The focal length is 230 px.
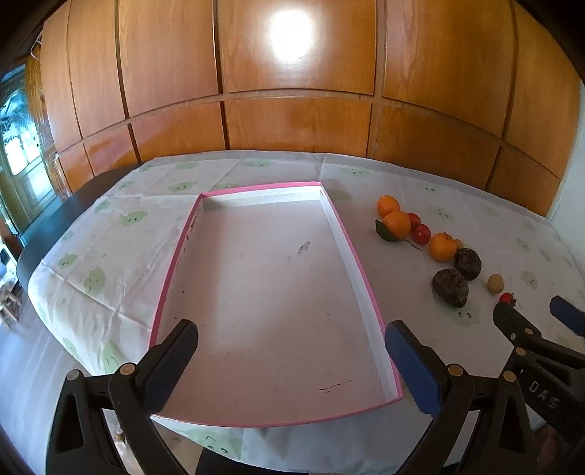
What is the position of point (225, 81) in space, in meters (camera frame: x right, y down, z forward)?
(-0.167, -0.442, 0.428)

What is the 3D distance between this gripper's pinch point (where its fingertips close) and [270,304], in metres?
0.085

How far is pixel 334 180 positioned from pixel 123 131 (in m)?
0.764

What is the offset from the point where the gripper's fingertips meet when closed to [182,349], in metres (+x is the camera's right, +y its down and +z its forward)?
(-0.048, 0.007, -0.046)

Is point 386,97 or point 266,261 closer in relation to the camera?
point 266,261

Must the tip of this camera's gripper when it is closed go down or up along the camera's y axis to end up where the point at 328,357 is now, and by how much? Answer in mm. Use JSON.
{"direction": "down", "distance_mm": 52}

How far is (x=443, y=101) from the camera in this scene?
348 mm

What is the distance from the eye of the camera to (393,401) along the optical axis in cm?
11.6

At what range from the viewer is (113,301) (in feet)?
0.693

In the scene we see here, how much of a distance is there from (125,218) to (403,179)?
1.903ft

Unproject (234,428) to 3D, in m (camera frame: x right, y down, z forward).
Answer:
(-0.046, 0.141, 0.137)

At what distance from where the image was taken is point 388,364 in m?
0.142

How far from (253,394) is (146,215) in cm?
35.3

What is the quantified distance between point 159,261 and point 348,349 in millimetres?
250

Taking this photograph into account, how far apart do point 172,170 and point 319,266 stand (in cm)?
47.0

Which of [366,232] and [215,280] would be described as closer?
[215,280]

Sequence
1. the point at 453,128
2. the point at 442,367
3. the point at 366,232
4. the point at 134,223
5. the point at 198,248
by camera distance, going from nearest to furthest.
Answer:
the point at 442,367, the point at 198,248, the point at 366,232, the point at 134,223, the point at 453,128

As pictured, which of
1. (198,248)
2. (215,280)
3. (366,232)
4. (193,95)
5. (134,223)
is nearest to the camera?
(215,280)

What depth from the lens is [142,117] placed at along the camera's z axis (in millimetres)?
509

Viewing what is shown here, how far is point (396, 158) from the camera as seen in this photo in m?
0.494

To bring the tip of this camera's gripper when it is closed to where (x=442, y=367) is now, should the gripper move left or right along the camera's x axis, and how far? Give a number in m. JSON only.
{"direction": "right", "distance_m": 0.057}

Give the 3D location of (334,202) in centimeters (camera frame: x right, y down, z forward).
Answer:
(6.8, -8.2, 34.3)

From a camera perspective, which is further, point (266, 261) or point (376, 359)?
point (266, 261)

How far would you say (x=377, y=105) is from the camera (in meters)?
0.419

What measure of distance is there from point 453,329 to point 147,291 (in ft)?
1.143

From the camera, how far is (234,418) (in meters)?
0.136

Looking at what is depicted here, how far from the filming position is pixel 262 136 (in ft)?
1.731
